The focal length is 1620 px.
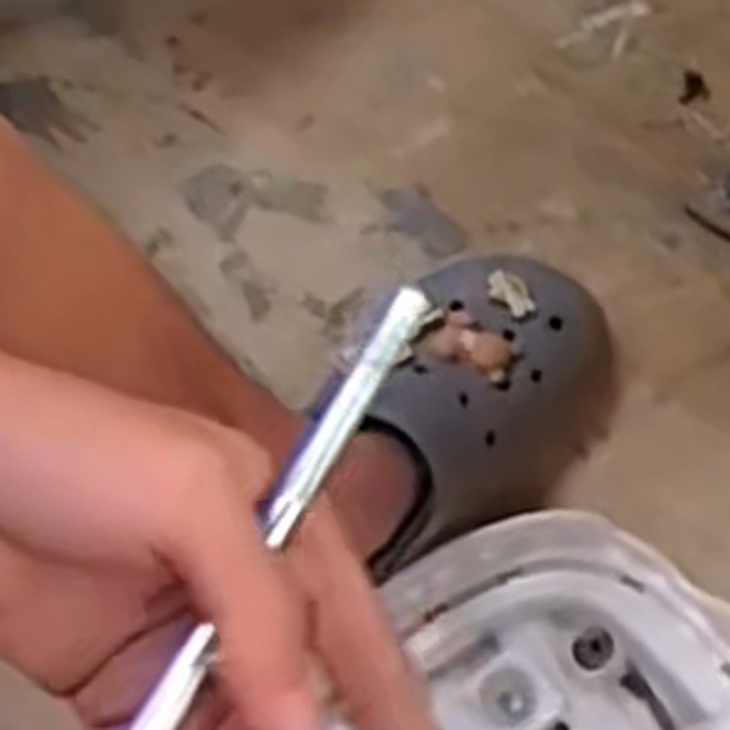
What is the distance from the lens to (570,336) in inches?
31.66

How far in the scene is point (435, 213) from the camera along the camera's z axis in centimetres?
85.5

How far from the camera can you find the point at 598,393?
82.1cm

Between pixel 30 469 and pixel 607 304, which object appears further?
pixel 607 304

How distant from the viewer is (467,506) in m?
0.78

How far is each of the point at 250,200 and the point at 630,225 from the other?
20.6 centimetres

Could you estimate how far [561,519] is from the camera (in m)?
0.79

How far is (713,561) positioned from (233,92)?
1.186 feet

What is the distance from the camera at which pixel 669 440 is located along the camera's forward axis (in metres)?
0.84

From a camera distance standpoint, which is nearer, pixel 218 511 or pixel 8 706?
pixel 218 511

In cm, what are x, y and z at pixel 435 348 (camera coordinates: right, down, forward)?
(3.4, -0.8, 77.5)

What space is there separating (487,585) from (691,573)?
107 millimetres

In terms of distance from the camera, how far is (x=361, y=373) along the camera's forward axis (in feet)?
1.19

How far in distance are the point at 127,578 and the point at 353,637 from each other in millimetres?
52

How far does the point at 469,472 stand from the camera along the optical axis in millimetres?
771

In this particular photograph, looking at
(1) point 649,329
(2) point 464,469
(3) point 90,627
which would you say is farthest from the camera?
(1) point 649,329

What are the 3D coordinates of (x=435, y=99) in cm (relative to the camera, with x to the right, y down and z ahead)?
(3.9, -14.8, 89.7)

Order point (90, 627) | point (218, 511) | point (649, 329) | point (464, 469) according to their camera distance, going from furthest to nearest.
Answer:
point (649, 329) > point (464, 469) > point (90, 627) > point (218, 511)

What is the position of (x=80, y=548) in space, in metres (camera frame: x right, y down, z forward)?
(-0.060, 0.038, 0.349)

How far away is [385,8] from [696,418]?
0.930 feet

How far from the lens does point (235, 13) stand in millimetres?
885

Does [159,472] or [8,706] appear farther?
[8,706]

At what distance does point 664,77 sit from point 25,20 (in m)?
0.35
